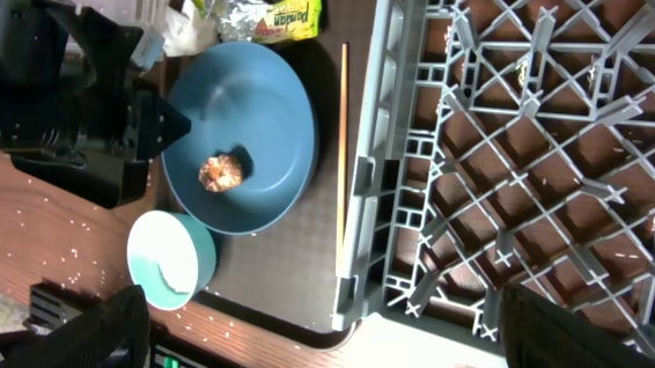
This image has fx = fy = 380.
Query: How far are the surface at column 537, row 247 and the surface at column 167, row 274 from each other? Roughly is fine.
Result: Straight line: 44 cm.
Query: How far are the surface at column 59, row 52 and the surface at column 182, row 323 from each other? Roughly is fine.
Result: Straight line: 37 cm.
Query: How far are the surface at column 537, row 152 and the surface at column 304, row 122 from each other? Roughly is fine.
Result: Straight line: 22 cm.
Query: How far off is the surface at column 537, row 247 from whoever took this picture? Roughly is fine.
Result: The depth is 32 cm.
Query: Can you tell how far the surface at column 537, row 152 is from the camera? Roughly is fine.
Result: Roughly 31 cm.
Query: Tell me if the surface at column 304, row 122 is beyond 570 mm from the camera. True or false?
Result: false
